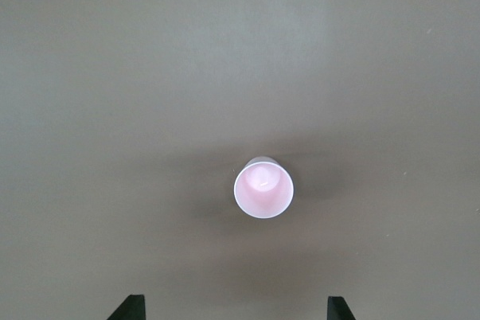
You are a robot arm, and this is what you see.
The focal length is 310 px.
Using the gripper's own axes, the move from the fingertips to the pink cup is 0.7 inches to the right, 1.4 inches up and 12.5 inches forward.
